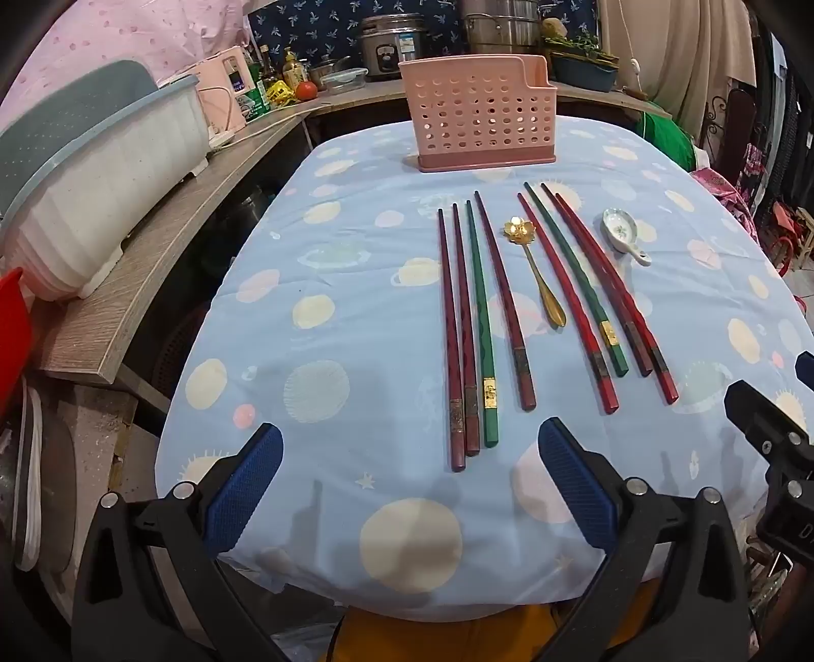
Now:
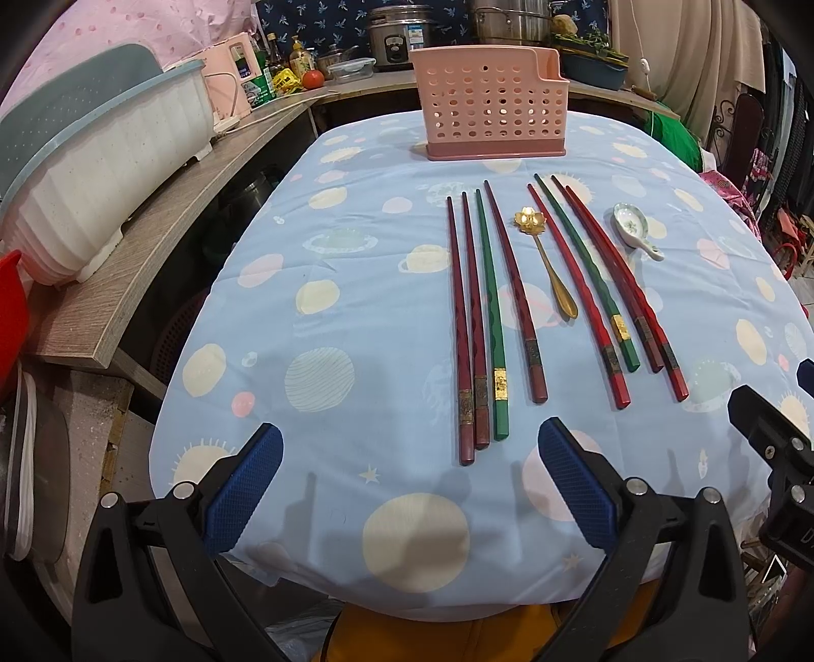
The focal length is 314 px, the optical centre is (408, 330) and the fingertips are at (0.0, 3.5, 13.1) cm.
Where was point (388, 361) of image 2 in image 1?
[382, 372]
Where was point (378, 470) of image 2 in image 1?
[374, 476]
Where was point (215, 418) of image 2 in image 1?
[218, 430]
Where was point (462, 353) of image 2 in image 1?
[453, 363]
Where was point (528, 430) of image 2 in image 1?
[518, 436]
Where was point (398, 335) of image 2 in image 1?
[391, 347]
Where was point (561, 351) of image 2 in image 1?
[550, 358]
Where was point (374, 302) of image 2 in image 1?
[367, 315]
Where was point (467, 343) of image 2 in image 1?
[457, 353]
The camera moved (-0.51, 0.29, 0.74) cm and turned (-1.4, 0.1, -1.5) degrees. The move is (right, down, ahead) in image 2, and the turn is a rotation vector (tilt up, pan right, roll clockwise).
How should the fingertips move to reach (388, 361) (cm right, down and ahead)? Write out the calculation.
In image 1: (382, 372)
Lens distortion: small
With the camera's turn undone = (382, 372) rotated by (1.4, -0.1, 1.5) degrees = (381, 364)
Disparity in x = 381 - 388 = -7 px, too small to triangulate
Depth by eye ≈ 18.8 cm
Right of the camera = (x - centre x) · depth / focal length = (388 - 408) · 18.8 / 314 = -1.2 cm
Down from the camera = (y - centre y) · depth / focal length = (361 - 330) · 18.8 / 314 = 1.9 cm
From the fingertips = (right, down, depth) - fingertips = (-1.2, 1.9, 18.8) - (0.0, 3.5, 13.1) = (-1.2, -1.6, 5.7) cm
If I closed now, would that point be between the fingertips? no
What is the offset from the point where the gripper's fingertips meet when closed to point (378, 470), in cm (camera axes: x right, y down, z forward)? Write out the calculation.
In image 1: (374, 476)
Lens distortion: small
With the camera's turn undone = (374, 476) rotated by (1.4, -0.1, 1.5) degrees = (370, 466)
Disparity in x = 370 - 378 = -8 px, too small to triangulate
Depth by eye ≈ 15.0 cm
Right of the camera ≈ -1.5 cm
Down from the camera ≈ 7.2 cm
From the fingertips = (right, down, depth) - fingertips = (-1.5, 7.2, 15.0) - (0.0, 3.5, 13.1) = (-1.5, 3.7, 1.9) cm
If I closed now, would that point be between the fingertips? no
